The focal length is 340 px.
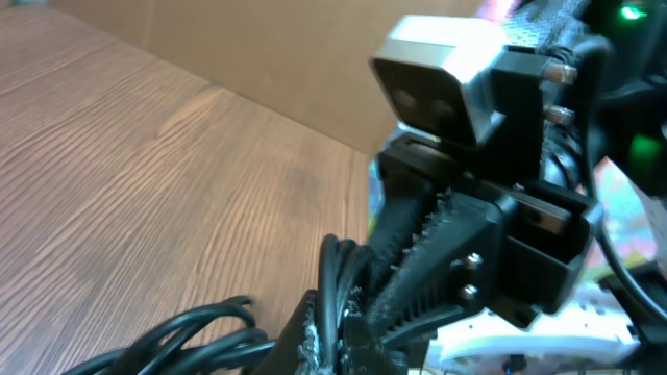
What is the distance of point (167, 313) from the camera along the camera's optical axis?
39.6 cm

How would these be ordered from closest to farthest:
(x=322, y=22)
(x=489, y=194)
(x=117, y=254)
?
(x=489, y=194) < (x=117, y=254) < (x=322, y=22)

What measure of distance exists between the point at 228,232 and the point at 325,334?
0.471 meters

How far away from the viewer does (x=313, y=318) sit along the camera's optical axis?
7.7cm

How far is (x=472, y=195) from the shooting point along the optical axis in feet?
0.459

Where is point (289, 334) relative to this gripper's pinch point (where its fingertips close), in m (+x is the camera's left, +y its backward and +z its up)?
(0.008, 0.026, 0.004)

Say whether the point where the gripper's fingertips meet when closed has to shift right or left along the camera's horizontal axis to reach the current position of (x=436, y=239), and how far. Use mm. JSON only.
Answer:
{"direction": "right", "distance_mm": 41}

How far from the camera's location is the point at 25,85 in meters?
0.538

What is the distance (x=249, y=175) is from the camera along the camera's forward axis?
2.055 ft

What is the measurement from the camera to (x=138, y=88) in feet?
2.158

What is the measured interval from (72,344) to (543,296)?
41.6 centimetres

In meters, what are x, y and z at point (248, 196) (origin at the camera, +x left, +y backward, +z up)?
(0.149, -0.589, -0.014)

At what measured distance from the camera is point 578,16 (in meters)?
0.145

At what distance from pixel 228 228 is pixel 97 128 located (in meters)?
0.272

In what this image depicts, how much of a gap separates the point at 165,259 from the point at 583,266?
1.471ft

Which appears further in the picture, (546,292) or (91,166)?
(91,166)

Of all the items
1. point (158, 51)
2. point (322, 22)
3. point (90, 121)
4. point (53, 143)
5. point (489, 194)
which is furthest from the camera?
point (158, 51)

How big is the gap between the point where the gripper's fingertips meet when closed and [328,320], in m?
0.015

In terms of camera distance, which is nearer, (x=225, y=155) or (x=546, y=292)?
(x=546, y=292)

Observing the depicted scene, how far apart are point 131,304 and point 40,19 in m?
0.652

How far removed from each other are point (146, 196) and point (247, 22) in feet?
1.397

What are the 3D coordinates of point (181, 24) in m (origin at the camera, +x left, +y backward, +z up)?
(0.325, -0.717, 0.349)

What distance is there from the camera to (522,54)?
104mm

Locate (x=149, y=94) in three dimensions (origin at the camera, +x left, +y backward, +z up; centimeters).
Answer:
(36.3, -66.0, 18.4)

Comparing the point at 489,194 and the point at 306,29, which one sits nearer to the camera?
the point at 489,194

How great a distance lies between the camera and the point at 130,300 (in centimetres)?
38.9

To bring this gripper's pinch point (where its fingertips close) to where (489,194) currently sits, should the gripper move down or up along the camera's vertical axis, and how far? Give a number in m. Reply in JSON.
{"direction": "up", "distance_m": 0.031}
